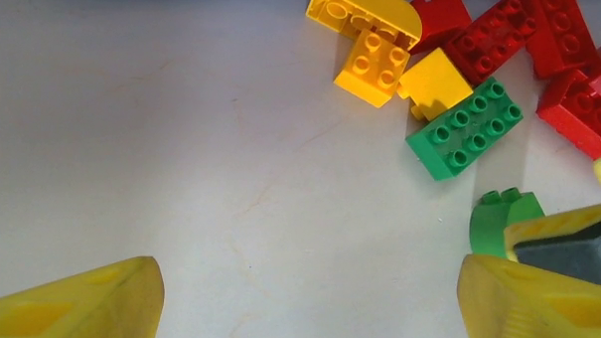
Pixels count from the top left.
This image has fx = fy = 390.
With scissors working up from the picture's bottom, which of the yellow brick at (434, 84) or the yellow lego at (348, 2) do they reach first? the yellow brick
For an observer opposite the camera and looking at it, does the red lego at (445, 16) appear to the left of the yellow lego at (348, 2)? yes
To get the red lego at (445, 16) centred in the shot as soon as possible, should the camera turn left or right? right
